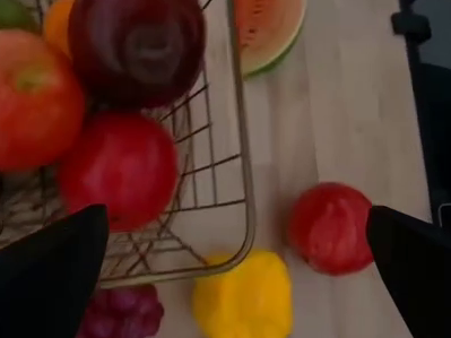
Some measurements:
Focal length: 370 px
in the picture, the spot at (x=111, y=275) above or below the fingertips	Below
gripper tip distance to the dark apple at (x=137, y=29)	12.9cm
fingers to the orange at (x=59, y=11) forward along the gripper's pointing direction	16.4cm
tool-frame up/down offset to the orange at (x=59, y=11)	6.6cm up
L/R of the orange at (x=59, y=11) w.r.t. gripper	Left
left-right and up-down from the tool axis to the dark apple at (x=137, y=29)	4.9cm left / 5.5cm up
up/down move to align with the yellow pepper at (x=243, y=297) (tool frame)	11.7cm down
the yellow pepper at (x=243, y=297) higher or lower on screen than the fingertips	Lower
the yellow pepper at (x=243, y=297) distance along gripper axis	10.6cm
